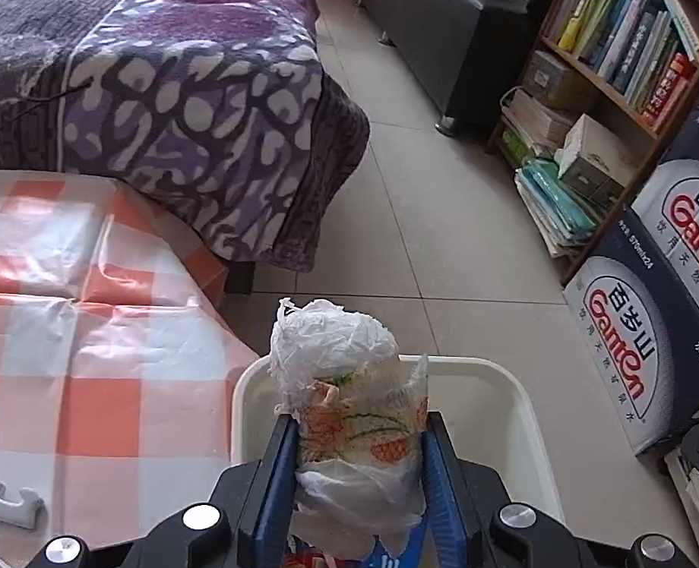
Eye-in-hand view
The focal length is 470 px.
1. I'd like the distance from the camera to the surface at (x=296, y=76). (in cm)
~46.4cm
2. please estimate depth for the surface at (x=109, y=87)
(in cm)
~40.4cm
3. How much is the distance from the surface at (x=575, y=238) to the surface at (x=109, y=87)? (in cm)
~78.8cm
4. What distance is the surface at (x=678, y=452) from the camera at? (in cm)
~58.4cm
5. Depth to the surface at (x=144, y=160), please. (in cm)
~43.7cm
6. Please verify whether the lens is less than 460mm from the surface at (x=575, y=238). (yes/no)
No
